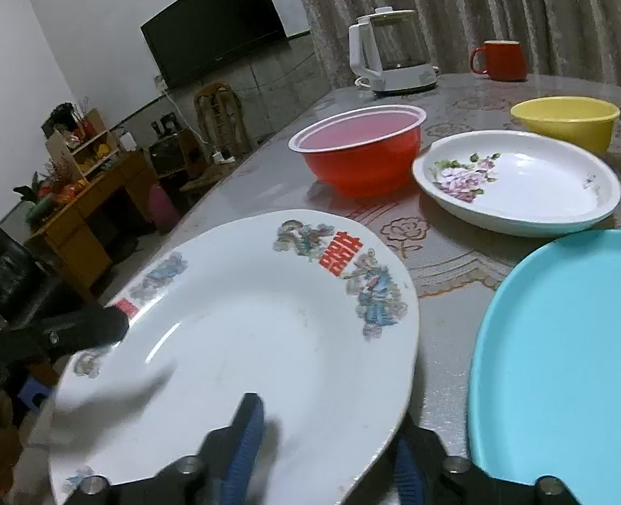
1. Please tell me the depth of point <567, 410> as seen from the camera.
Around 8.8 cm
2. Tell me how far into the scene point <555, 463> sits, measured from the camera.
Around 7.5 cm
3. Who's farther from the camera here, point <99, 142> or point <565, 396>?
Point <99, 142>
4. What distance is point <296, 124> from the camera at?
Around 59.0 cm
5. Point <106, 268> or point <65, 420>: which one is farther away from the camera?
Point <106, 268>
